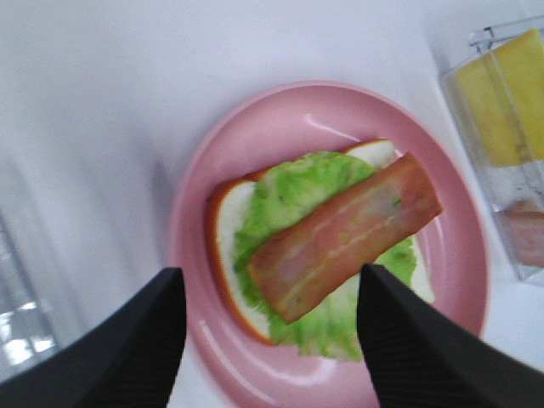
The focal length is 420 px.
What's the range from the camera to the spot at (391, 40)? Use cm. 32.0
What's the range from the camera to the spot at (328, 263)? Use cm. 23.0
What's the range from the camera to the spot at (212, 83)? Use cm. 25.6
What's the range from the camera to the spot at (467, 155)? Use cm. 33.3
What's the range from the camera to the spot at (150, 20)? Use cm. 24.5
What's the range from the camera to the spot at (456, 116)? Use cm. 33.2
